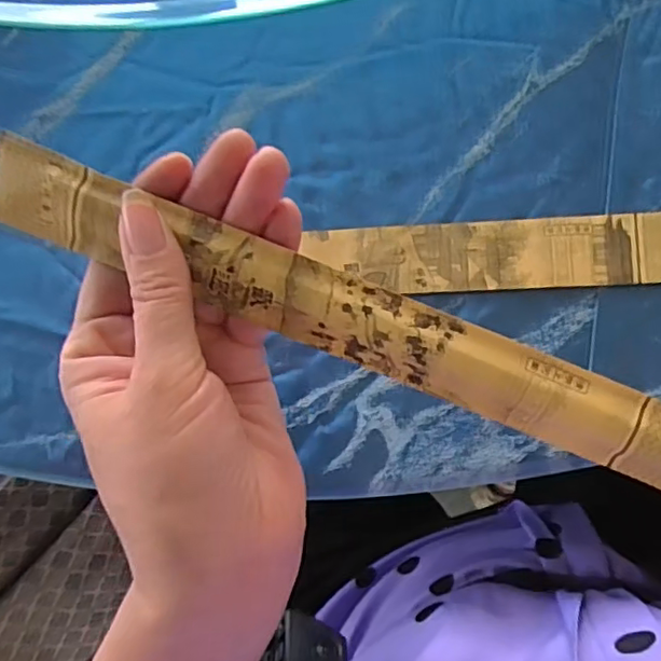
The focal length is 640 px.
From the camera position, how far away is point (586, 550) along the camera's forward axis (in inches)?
14.32

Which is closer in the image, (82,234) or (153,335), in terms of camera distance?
(153,335)

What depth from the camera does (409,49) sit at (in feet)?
1.000

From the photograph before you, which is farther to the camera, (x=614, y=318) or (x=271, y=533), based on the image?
(x=614, y=318)

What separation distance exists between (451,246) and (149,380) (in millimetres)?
150

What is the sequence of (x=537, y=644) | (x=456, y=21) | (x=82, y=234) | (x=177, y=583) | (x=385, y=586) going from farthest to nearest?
(x=385, y=586), (x=456, y=21), (x=537, y=644), (x=82, y=234), (x=177, y=583)

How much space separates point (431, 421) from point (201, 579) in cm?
12.4

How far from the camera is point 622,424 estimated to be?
19.3 centimetres

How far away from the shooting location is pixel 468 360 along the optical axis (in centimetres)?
19.9

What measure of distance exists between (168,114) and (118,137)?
29 millimetres

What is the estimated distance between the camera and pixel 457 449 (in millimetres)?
276

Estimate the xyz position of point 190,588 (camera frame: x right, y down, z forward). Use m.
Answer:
(-0.041, 0.076, 0.193)

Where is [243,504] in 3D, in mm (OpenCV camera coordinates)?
(-26, 53, 197)

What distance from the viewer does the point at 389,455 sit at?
280 mm

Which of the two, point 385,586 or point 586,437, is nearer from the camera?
point 586,437

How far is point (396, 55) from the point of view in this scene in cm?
30.6

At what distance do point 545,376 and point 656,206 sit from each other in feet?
0.419

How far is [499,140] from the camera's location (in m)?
0.291

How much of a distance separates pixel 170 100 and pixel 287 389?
0.505ft

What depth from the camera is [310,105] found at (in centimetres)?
30.9

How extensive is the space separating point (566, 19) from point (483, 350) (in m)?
0.186

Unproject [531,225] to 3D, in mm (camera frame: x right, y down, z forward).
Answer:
(88, -46, 277)

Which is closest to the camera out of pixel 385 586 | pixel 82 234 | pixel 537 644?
pixel 82 234
